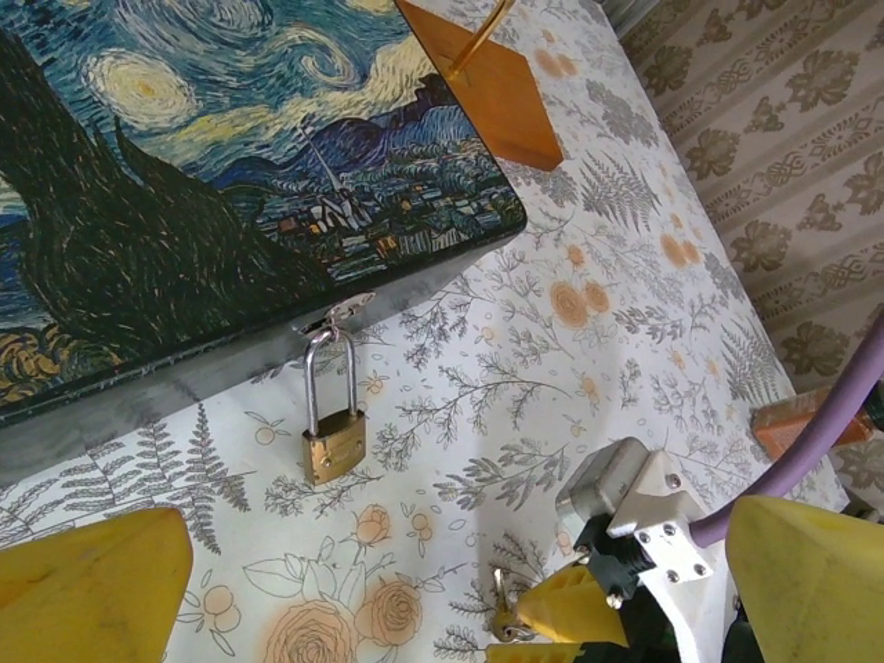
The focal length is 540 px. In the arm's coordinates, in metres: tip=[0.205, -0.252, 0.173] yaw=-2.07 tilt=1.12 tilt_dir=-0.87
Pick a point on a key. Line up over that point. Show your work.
Key: at (504, 625)
Spot straight below the gripper: (210, 597)
Error right in the picture ≈ 0.144 m
Error up in the picture ≈ -0.006 m
Picture right, in the arm's axes = (cos(yaw), sin(yaw)) = (cos(-2.07), sin(-2.07)) = (-0.479, -0.878)
Picture up, in the arm's axes = (-sin(yaw), cos(yaw)) = (0.878, -0.479)
Move = error right × picture right + error up × picture up = 0.144 × (-0.479, -0.878) + (-0.006) × (0.878, -0.479) = (-0.074, -0.124) m
Goal = tip + move = (0.205, -0.252) + (-0.074, -0.124) = (0.131, -0.376) m
Length of the move = √((-0.074)² + (-0.124)²) = 0.144 m
Lined up before the move (within 0.02 m)? 0.144 ≥ 0.02, so no
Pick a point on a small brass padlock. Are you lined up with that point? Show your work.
Small brass padlock: at (336, 445)
Spot straight below the gripper: (210, 597)
Error right in the picture ≈ 0.035 m
Error up in the picture ≈ 0.061 m
Picture right, in the arm's axes = (cos(yaw), sin(yaw)) = (cos(-2.07), sin(-2.07)) = (-0.479, -0.878)
Picture up, in the arm's axes = (-sin(yaw), cos(yaw)) = (0.878, -0.479)
Move = error right × picture right + error up × picture up = 0.035 × (-0.479, -0.878) + 0.061 × (0.878, -0.479) = (0.037, -0.060) m
Goal = tip + move = (0.205, -0.252) + (0.037, -0.060) = (0.242, -0.312) m
Length of the move = √(0.037² + (-0.060)²) = 0.070 m
Lined up (within 0.02 m)? 0.070 ≥ 0.02, so no
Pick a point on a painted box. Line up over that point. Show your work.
Painted box: at (207, 180)
Spot straight below the gripper: (210, 597)
Error right in the picture ≈ -0.049 m
Error up in the picture ≈ 0.115 m
Picture right, in the arm's axes = (cos(yaw), sin(yaw)) = (cos(-2.07), sin(-2.07)) = (-0.479, -0.878)
Picture up, in the arm's axes = (-sin(yaw), cos(yaw)) = (0.878, -0.479)
Move = error right × picture right + error up × picture up = -0.049 × (-0.479, -0.878) + 0.115 × (0.878, -0.479) = (0.124, -0.012) m
Goal = tip + move = (0.205, -0.252) + (0.124, -0.012) = (0.329, -0.264) m
Length of the move = √(0.124² + (-0.012)²) = 0.125 m
Lined up before the move (within 0.02 m)? 0.125 ≥ 0.02, so no
